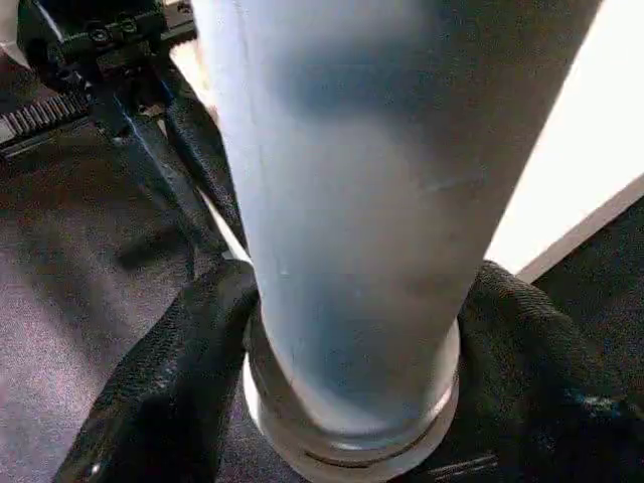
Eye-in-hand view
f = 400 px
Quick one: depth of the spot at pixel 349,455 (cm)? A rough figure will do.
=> 9 centimeters or so.
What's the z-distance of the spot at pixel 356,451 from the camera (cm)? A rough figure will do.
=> 9 centimeters from the camera.
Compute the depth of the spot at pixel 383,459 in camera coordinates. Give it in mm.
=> Estimated at 95 millimeters.
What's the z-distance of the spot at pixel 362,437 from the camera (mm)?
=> I'd say 91 millimeters.
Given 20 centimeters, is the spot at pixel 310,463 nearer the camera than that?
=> yes
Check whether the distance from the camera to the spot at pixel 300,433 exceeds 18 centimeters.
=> no
